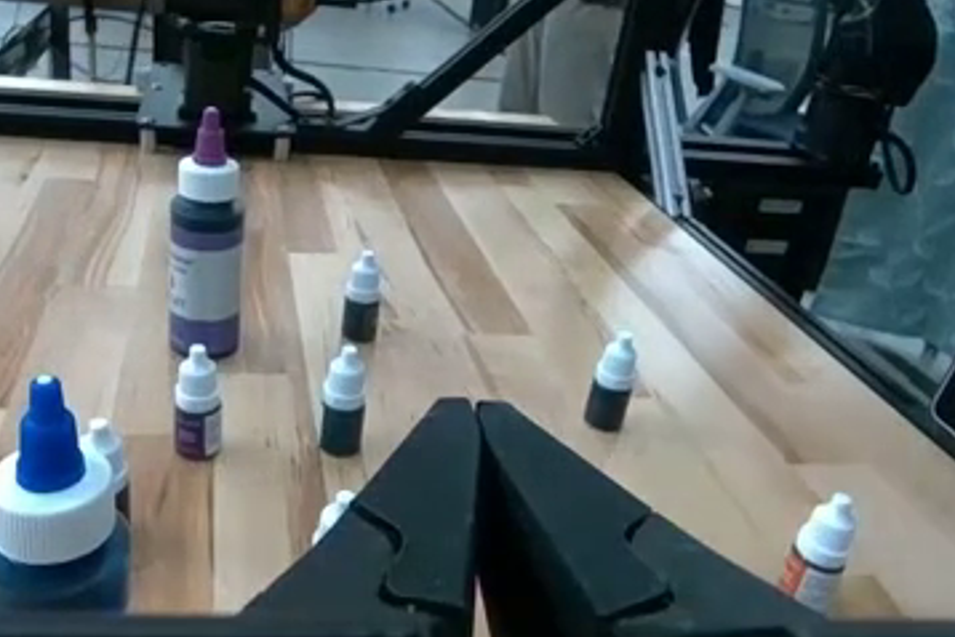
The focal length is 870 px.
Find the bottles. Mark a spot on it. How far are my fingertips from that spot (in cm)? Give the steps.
Where the fingertips would meet: at (487, 448), depth ≈ 11.0 cm
Bottles: at (206, 249), depth ≈ 39.5 cm
Ahead = object depth - fingertip depth = 39.5 - 11.0 = 28.5 cm
Right of the fingertips ≈ -10.2 cm
Down from the fingertips ≈ -4.1 cm
Straight-line distance = sqrt(ahead^2 + right^2 + down^2) = sqrt(28.5^2 + (-10.2)^2 + (-4.1)^2) = 30.5 cm
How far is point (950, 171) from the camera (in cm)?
189.8
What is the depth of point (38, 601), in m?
0.19
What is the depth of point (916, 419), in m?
0.45
